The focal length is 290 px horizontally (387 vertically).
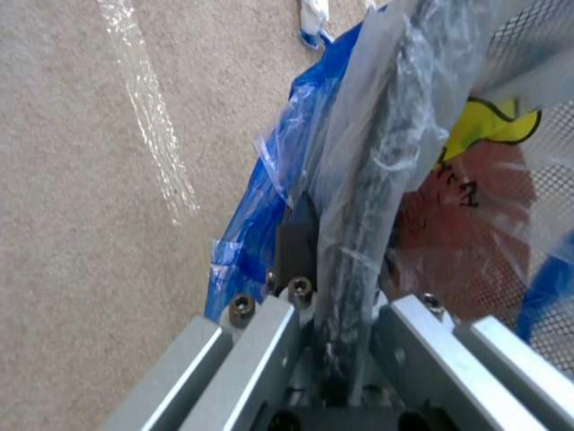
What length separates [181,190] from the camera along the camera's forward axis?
41.6 cm

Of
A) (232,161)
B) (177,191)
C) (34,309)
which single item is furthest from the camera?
(232,161)

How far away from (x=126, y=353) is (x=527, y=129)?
1.384 ft

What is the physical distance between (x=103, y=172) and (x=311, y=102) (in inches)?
13.08

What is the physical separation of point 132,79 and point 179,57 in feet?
0.24

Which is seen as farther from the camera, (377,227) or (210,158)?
(210,158)

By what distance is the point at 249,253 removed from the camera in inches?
5.89

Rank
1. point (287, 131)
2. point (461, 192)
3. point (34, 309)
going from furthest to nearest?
point (34, 309)
point (461, 192)
point (287, 131)

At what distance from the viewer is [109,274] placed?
1.169 feet

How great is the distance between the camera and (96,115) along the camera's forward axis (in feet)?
1.22

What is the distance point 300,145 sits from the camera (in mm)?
140

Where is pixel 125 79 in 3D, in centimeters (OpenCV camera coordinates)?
(-22.0, -13.7, 39.4)

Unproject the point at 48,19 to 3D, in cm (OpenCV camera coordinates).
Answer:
(-29.2, -17.9, 35.5)

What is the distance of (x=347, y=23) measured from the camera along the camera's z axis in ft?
2.12

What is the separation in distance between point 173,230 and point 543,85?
0.39m

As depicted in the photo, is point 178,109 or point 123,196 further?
point 178,109

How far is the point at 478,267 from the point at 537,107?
0.07m

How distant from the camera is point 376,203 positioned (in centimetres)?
8.4

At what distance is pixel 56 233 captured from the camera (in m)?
0.33

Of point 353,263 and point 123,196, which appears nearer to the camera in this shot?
point 353,263

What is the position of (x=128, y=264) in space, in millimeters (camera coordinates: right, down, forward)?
(-201, 48, 370)

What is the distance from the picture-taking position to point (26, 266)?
31.7 cm

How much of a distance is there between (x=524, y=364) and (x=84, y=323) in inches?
15.90
